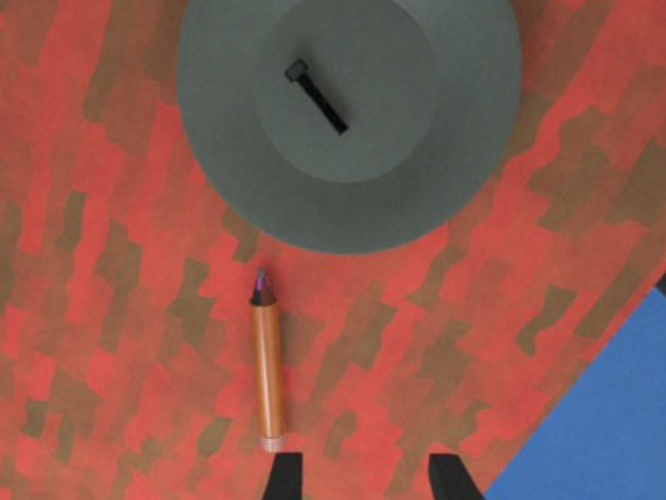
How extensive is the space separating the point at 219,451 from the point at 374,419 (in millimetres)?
131

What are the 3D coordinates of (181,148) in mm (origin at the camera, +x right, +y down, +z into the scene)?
(-93, -62, 317)

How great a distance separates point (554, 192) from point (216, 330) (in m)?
0.234

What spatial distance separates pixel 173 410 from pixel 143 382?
3.2 centimetres

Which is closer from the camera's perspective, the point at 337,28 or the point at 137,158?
the point at 337,28

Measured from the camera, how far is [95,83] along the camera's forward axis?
12.16 inches

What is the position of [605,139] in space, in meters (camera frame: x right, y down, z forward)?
(0.145, -0.059, 0.286)

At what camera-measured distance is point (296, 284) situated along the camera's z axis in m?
0.341

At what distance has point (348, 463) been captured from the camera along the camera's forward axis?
0.392 meters

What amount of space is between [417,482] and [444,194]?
0.755 ft

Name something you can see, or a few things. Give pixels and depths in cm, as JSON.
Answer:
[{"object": "bolt", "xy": [315, 95], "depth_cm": 28.4}, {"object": "plate", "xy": [374, 66], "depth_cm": 28.3}, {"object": "marker", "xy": [268, 364], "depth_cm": 34.6}]

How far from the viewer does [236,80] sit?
0.952ft

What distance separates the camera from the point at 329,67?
28.6 cm

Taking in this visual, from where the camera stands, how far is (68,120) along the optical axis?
1.048 ft

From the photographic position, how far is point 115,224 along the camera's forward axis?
0.342 metres

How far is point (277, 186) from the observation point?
1.008ft
